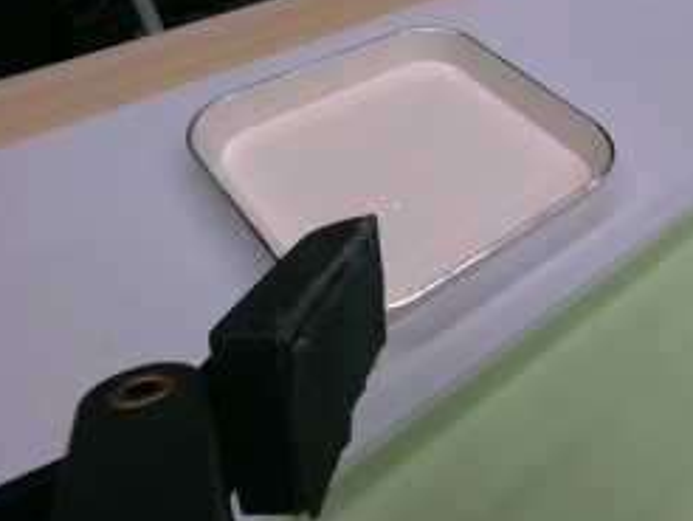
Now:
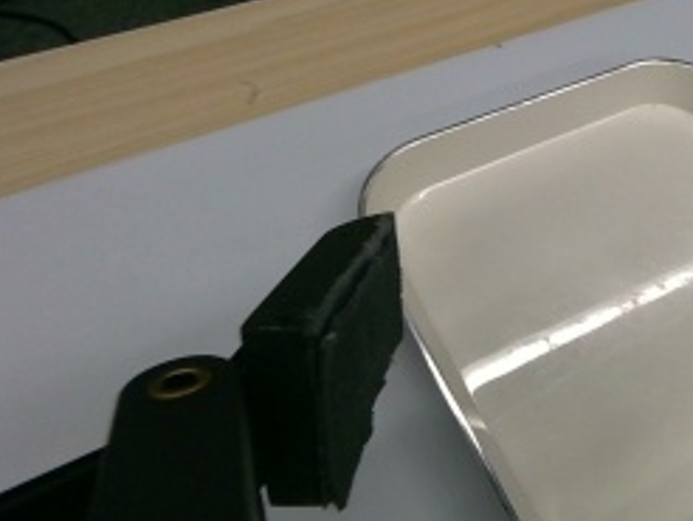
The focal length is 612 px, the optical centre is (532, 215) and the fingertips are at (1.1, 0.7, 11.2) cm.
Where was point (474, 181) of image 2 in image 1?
[280, 127]
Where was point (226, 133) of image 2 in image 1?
[90, 123]
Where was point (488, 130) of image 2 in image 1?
[288, 86]
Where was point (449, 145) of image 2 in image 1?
[255, 97]
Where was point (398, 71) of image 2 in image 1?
[228, 71]
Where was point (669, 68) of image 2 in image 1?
[431, 33]
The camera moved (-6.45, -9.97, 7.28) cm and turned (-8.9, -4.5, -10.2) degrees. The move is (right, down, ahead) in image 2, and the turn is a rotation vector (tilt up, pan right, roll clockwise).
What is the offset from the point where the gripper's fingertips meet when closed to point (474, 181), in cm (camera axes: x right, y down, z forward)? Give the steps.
Match in image 1: (280, 127)
Lens distortion: small
Corrected for the turn = (280, 127) rotated by (8.9, 4.5, 10.2) degrees = (354, -9)
Disparity in y = -9 - 181 = -190 px
Pixels from centre = -9 - 215 = -224 px
Depth = (focal length × move down - pixels from centre × move ahead) / disparity = (612 × (-9.97) - (-224) × 7.28) / (-190) = (-6101.64 - (-1630.72)) / (-190) = -4470.92 / (-190) = 23.5 cm
Right of the camera = (x - centre x) × depth / focal length = (474 - 532) × 23.5 / 612 = -2.2 cm
Down from the camera = (y - centre y) × depth / focal length = (181 - 215) × 23.5 / 612 = -1.3 cm
From the fingertips = (right, down, depth) - fingertips = (-2.2, -1.3, 23.5) - (1.1, 0.7, 11.2) = (-3.3, -2.0, 12.3) cm
Is that point where the fingertips would close? no
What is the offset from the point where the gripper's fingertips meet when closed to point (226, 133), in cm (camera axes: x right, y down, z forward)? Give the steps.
Match in image 1: (90, 123)
Lens distortion: small
Corrected for the turn = (90, 123) rotated by (8.9, 4.5, 10.2) degrees = (172, -43)
Disparity in y = -43 - 133 = -176 px
Pixels from centre = -43 - 215 = -258 px
Depth = (focal length × move down - pixels from centre × move ahead) / disparity = (612 × (-9.97) - (-258) × 7.28) / (-176) = (-6101.64 - (-1878.24)) / (-176) = -4223.4 / (-176) = 24.0 cm
Right of the camera = (x - centre x) × depth / focal length = (226 - 532) × 24.0 / 612 = -12.0 cm
Down from the camera = (y - centre y) × depth / focal length = (133 - 215) × 24.0 / 612 = -3.2 cm
From the fingertips = (right, down, depth) - fingertips = (-12.0, -3.2, 24.0) - (1.1, 0.7, 11.2) = (-13.1, -3.9, 12.8) cm
Is that point where the fingertips would close? no
